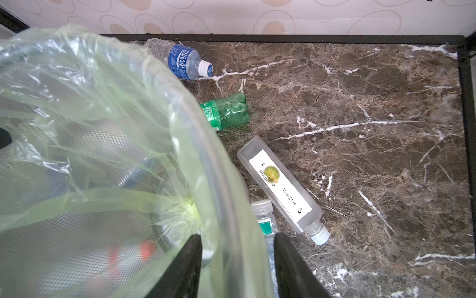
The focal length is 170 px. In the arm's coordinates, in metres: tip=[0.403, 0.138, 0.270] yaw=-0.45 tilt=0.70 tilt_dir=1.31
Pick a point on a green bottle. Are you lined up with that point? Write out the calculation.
Green bottle: pixel (225, 112)
Spot straight below the gripper: (255, 203)
Offset right in the picture ≈ -0.051 m
Offset up in the picture ≈ 0.162 m
Picture right, in the arm's axes = (cos(yaw), sin(yaw)) = (cos(-0.45), sin(-0.45)) = (0.900, -0.435)
Picture up, in the arm's axes = (-sin(yaw), cos(yaw)) = (0.435, 0.900)
Move = offset right × picture right + offset up × picture up = -0.051 × (0.900, -0.435) + 0.162 × (0.435, 0.900) = (0.025, 0.168) m
Goal = tip + move = (0.403, 0.138) + (0.025, 0.168) = (0.428, 0.306) m
Distance to move = √(0.025² + 0.168²) = 0.170 m
Lined up (within 0.02 m)? 0.170 ≥ 0.02, so no
